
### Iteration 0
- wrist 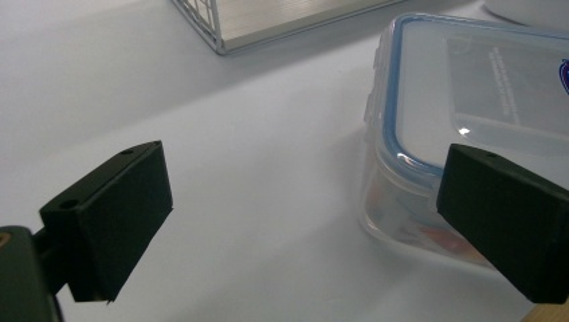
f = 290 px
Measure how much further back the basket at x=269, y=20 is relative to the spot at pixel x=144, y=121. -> Around 61 millimetres deeper.
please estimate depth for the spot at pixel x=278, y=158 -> That's 188 millimetres.
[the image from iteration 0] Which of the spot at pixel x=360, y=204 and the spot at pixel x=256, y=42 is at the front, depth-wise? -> The spot at pixel x=360, y=204 is the nearer one.
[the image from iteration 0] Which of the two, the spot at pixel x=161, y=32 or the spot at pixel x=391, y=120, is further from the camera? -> I think the spot at pixel x=161, y=32.

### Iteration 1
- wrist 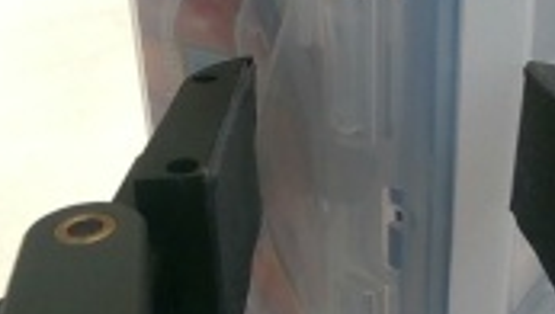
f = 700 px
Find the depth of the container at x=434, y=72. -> 104 millimetres, roughly.
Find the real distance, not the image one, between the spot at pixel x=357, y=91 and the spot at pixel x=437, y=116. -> It's about 14 millimetres.

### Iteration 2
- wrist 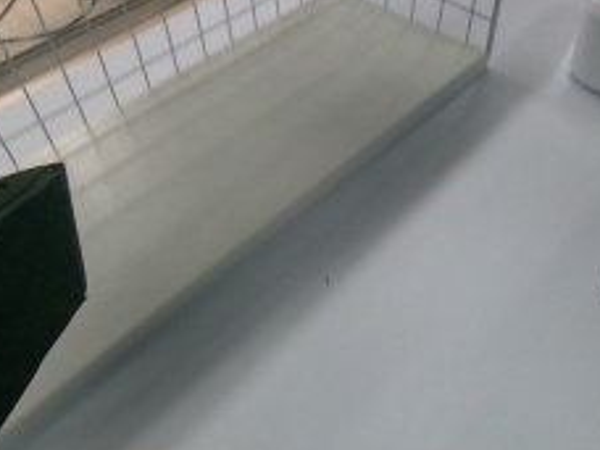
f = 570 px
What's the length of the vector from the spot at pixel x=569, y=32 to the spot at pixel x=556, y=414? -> My estimate is 312 millimetres.
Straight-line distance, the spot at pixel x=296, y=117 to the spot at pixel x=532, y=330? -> Roughly 190 millimetres in a straight line.
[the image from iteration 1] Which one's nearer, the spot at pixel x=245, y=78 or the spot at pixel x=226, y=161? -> That's the spot at pixel x=226, y=161.
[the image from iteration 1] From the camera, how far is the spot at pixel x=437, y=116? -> 107 millimetres, roughly.
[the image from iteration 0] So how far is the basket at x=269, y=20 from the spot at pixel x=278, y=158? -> Best guess: 152 millimetres.
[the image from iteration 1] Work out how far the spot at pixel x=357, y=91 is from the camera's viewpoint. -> Approximately 113 millimetres.
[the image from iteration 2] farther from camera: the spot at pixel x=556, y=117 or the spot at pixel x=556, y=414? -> It would be the spot at pixel x=556, y=117.
